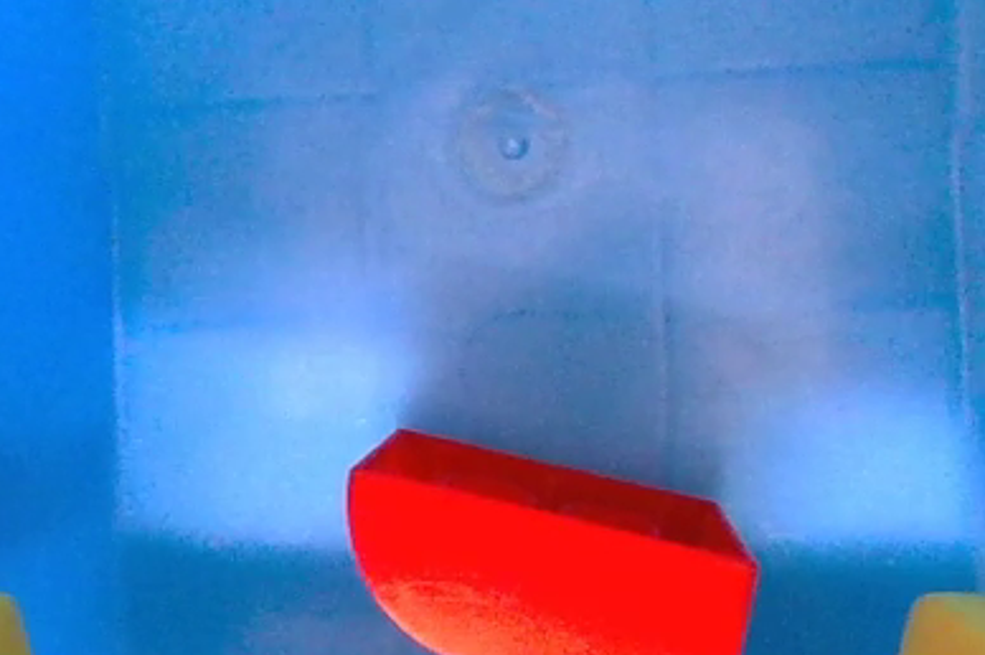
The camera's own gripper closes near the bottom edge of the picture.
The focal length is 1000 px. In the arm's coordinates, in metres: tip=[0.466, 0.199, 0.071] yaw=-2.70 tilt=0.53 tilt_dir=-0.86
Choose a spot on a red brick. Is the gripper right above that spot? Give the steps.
Red brick: at (552, 577)
Spot straight below the gripper: (492, 569)
Offset right in the image ≈ 0.007 m
Offset up in the image ≈ -0.001 m
Image right, in the arm's axes = (cos(yaw), sin(yaw)) = (cos(-2.70), sin(-2.70)) = (-0.904, -0.427)
Image up, in the arm's axes = (-sin(yaw), cos(yaw)) = (0.427, -0.904)
Move = offset right * image right + offset up * image up = 0.007 * (-0.904, -0.427) + (-0.001) * (0.427, -0.904) = (-0.007, -0.002) m
Target = tip + move = (0.466, 0.199) + (-0.007, -0.002) = (0.459, 0.197) m
Length of the move = sqrt((-0.007)^2 + (-0.002)^2) = 0.007 m
Lined up (within 0.02 m)? 0.007 < 0.02, so yes
